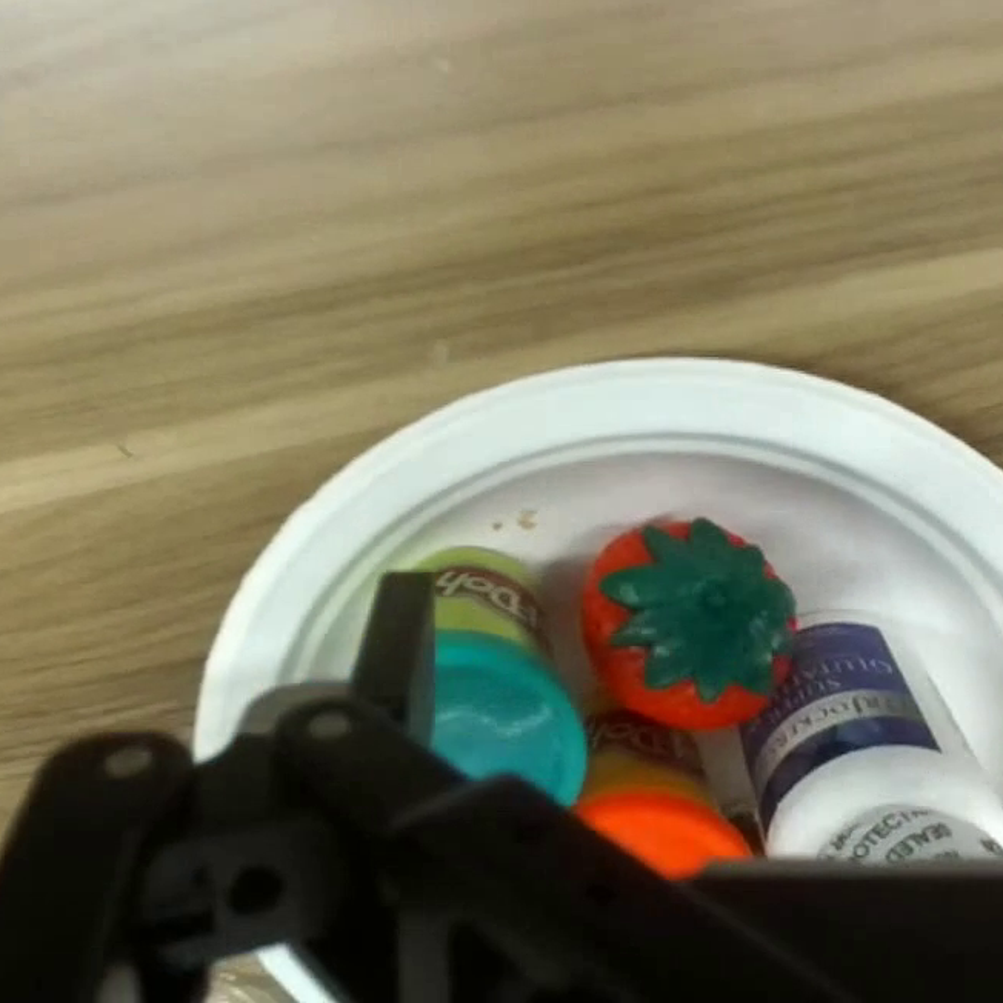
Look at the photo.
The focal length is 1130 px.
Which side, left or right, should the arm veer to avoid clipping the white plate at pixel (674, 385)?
left
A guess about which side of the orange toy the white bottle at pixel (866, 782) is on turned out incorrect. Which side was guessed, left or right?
left
